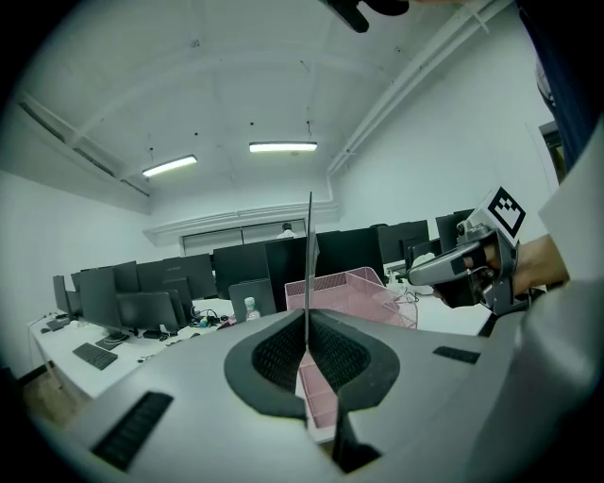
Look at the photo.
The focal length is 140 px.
Input: How far away does the surface at (410, 131) sit from the point where this was shot? Round it.
Output: Roughly 147 centimetres.
Input: For this photo, is the surface at (297, 260) or the surface at (187, 158) closer to the camera?
Output: The surface at (297, 260).
Input: Calculate the distance from the surface at (297, 260) to the surface at (351, 124). Round it.
Output: Roughly 326 centimetres.
